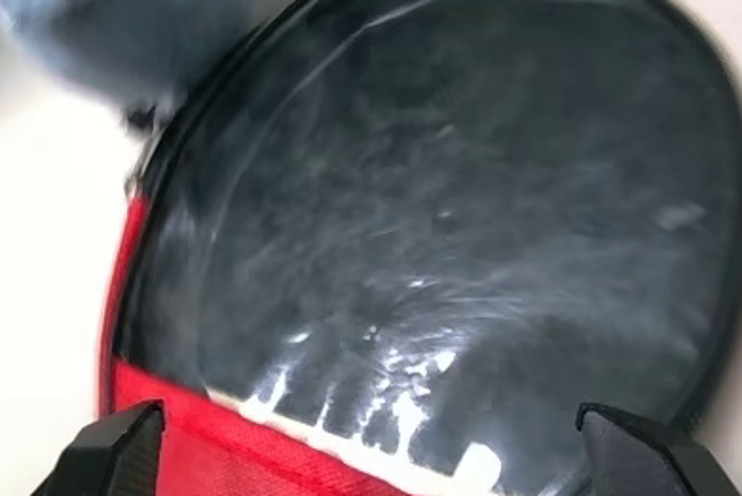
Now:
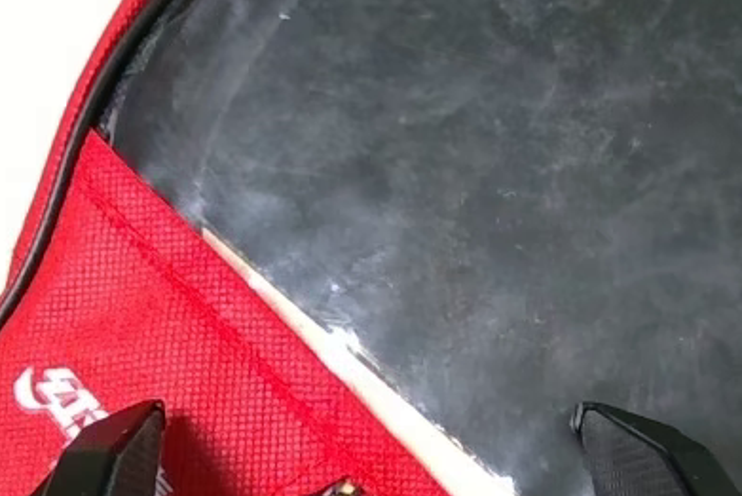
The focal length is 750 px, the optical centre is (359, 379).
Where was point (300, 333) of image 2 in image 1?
[284, 431]
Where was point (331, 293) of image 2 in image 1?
[292, 397]
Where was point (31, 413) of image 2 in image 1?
out of view
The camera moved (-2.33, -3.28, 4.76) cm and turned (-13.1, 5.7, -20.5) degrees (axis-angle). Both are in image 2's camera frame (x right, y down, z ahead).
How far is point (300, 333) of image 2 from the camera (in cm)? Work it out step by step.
Match in image 1: (284, 431)
Lens distortion: small
Corrected for the turn = (284, 431) rotated by (13.1, -5.7, 20.5) degrees = (224, 217)
Parallax in y = 217 - 333 = -116 px
Pixels from centre = 217 - 379 = -162 px
Depth = (focal length · move down - pixels from centre · move ahead) / parallax = (750 · (-3.28) - (-162) · 4.76) / (-116) = (-2460 - (-771.12)) / (-116) = -1688.88 / (-116) = 14.6 cm
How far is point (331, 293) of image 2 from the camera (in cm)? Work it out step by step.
Match in image 1: (292, 397)
Lens distortion: small
Corrected for the turn = (292, 397) rotated by (13.1, -5.7, 20.5) degrees = (244, 186)
Parallax in y = 186 - 293 = -107 px
Pixels from centre = 186 - 379 = -193 px
Depth = (focal length · move down - pixels from centre · move ahead) / parallax = (750 · (-3.28) - (-193) · 4.76) / (-107) = (-2460 - (-918.68)) / (-107) = -1541.32 / (-107) = 14.4 cm
